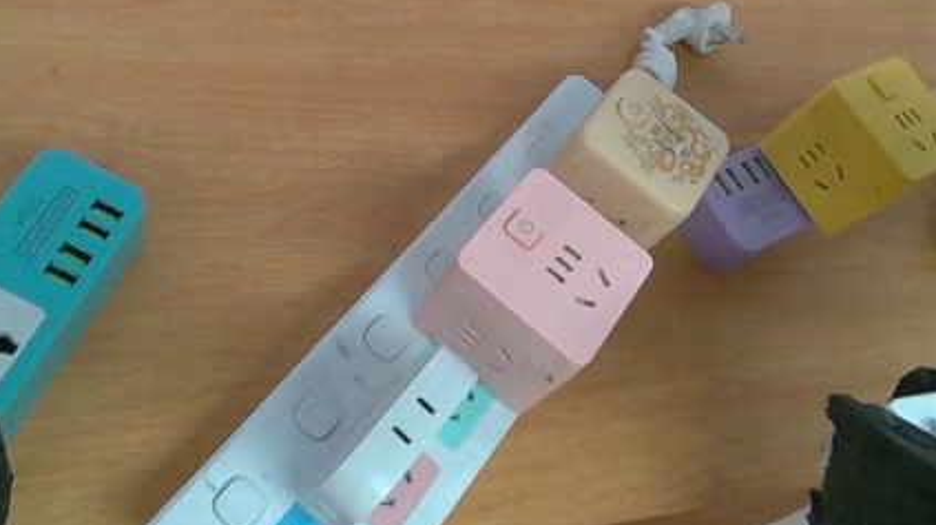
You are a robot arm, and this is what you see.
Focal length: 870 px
Starting at the middle of the photo, does the path to the plug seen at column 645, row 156 head away from or towards the left border?
[a] towards
[b] away from
-> [b] away from
In the camera's view, which way would the pink cube seen at column 536, row 289 need to slide to line up with the teal power strip: right or left?
[a] right
[b] left
-> [b] left
Which appears later when sweeping across the photo from left to right, the purple USB block seen at column 749, row 211 or the teal power strip?
[a] the teal power strip
[b] the purple USB block
-> [b] the purple USB block
Reading the image from its top edge downward, does the teal power strip come after the plug?
[a] no
[b] yes
-> [b] yes
Sweeping upward from the bottom border of the picture, would the plug be reached before the pink cube seen at column 536, row 289?
[a] yes
[b] no
-> [b] no
Suppose a tracker confused the two and placed the purple USB block seen at column 749, row 211 at the pink cube seen at column 536, row 289's location. In the image, is its error toward the left or right?
[a] left
[b] right
-> [a] left
